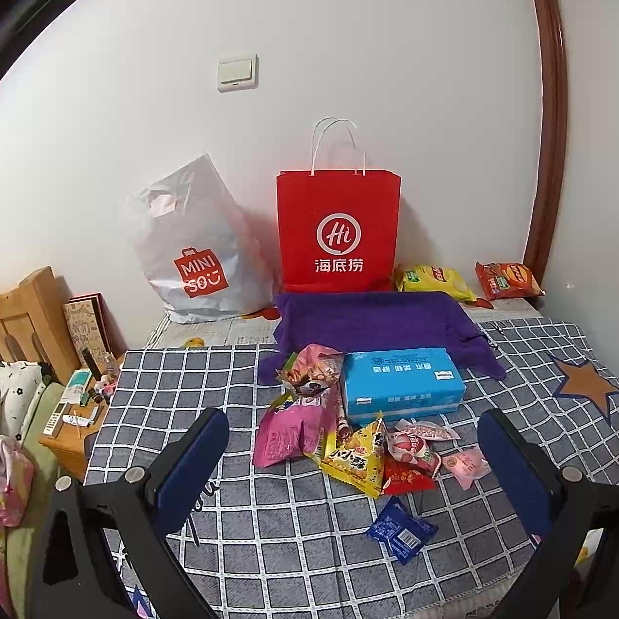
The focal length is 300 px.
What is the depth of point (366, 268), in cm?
59.6
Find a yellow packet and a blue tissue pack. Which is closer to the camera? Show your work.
Yellow packet: at (357, 462), depth: about 28.6 cm
Blue tissue pack: at (400, 383), depth: about 36.1 cm
Comparison: 28.6 < 36.1
Closer: yellow packet
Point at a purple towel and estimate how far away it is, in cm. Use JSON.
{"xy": [346, 322], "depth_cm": 56.7}
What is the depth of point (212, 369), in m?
0.440
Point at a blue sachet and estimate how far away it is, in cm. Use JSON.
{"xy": [402, 532], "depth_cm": 23.9}
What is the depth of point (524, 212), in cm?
70.7
